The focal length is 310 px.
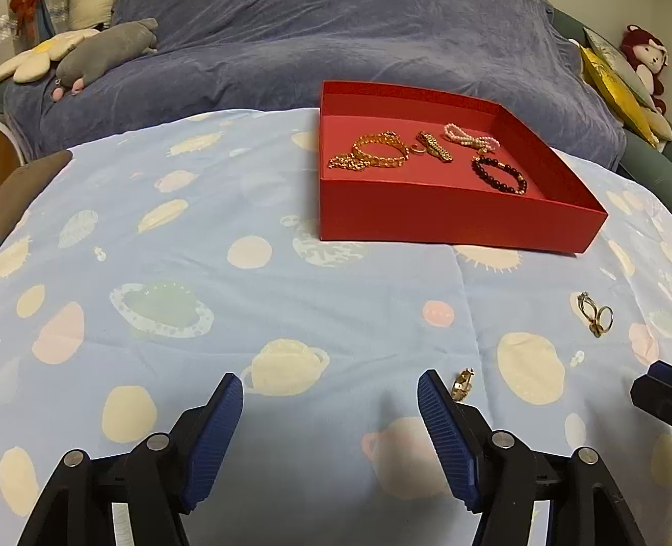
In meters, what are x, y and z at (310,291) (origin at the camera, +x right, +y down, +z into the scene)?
(-0.015, 0.011, 0.186)

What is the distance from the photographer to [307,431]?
0.432ft

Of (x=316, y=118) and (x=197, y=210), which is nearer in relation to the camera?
(x=197, y=210)

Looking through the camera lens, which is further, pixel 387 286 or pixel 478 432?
pixel 387 286

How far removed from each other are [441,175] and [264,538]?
31.1 centimetres

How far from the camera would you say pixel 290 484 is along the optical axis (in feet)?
0.374

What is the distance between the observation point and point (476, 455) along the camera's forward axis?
6.6 centimetres

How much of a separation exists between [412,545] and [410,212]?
0.187 m

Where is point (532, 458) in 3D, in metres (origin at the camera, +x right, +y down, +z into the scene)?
(0.052, 0.047, 0.060)

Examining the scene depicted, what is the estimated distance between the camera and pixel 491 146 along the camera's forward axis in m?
0.329

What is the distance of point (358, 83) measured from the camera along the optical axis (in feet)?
1.104

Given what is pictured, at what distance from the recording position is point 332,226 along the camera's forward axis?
0.674 ft

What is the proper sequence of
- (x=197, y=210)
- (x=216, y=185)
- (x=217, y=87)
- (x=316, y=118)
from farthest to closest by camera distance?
1. (x=217, y=87)
2. (x=316, y=118)
3. (x=216, y=185)
4. (x=197, y=210)

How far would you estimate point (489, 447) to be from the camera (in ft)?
0.225

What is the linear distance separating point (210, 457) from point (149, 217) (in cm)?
21.5

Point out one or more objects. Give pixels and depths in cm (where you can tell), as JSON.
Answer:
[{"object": "pearl bracelet", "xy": [470, 137]}, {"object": "blue-grey duvet", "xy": [330, 43], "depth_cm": 75.7}, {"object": "gold chain", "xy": [349, 162]}, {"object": "dark bead bracelet", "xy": [498, 173]}, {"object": "red box", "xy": [453, 214], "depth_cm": 19.9}, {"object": "brown flat case", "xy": [9, 206]}]

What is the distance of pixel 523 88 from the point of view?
2.391 ft

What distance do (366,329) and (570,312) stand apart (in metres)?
0.160
